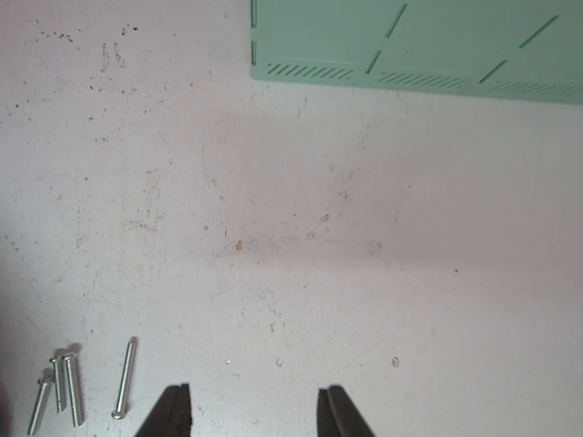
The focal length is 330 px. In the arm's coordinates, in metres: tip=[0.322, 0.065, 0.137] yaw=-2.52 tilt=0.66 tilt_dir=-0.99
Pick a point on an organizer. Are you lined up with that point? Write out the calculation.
Organizer: pixel (382, 27)
Where the gripper would land if it went straight down: (257, 338)
Error right in the image ≈ 0.071 m
Error up in the image ≈ 0.171 m
Image right, in the arm's axes = (cos(yaw), sin(yaw)) = (cos(-2.52), sin(-2.52)) = (-0.813, -0.582)
Image up, in the arm's axes = (-sin(yaw), cos(yaw)) = (0.582, -0.813)
Move = error right × image right + error up × image up = 0.071 × (-0.813, -0.582) + 0.171 × (0.582, -0.813) = (0.042, -0.180) m
New position = tip + move = (0.322, 0.065) + (0.042, -0.180) = (0.364, -0.115) m
Distance to move = √(0.042² + (-0.180)²) = 0.185 m
Lined up (within 0.02 m)? 0.185 ≥ 0.02, so no
